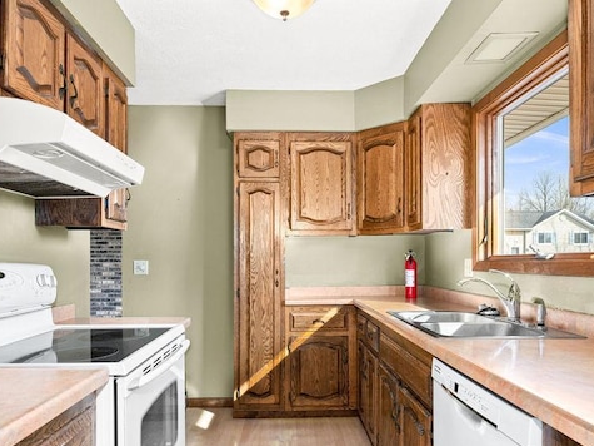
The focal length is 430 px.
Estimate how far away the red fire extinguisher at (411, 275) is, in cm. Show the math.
Edges: (410, 249), (411, 300)
Physical size ≈ 38.9 cm
Size in pixels = √((411 - 410)² + (300 - 249)²) = 51 px
Distance = focal length · physical size / size in pixels = 430 · 38.9 / 51 = 328.0 cm
